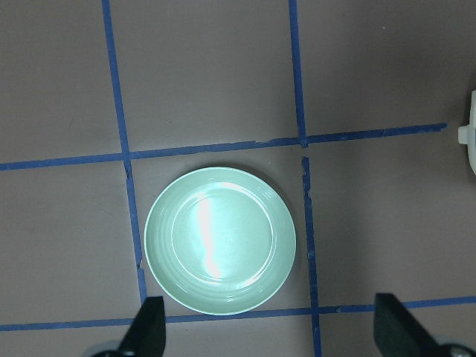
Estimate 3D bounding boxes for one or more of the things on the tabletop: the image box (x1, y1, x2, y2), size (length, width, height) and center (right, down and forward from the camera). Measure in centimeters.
- light green plate: [144, 167, 296, 315], [20.1, 19.9, 1.5], [-2.5, 8.7, 47.7] cm

